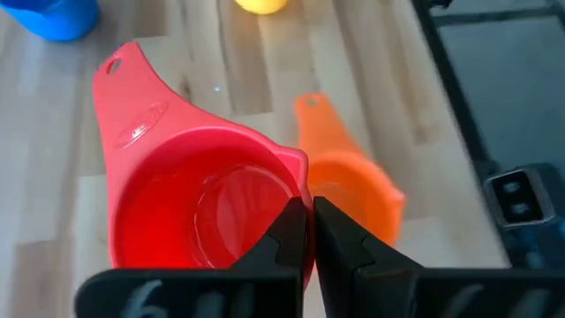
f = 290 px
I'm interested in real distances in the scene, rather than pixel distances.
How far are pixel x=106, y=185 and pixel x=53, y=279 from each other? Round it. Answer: 8 centimeters or so.
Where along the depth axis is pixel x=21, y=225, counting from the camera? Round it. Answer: 23 centimeters, roughly.
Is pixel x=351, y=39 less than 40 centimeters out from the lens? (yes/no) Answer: yes
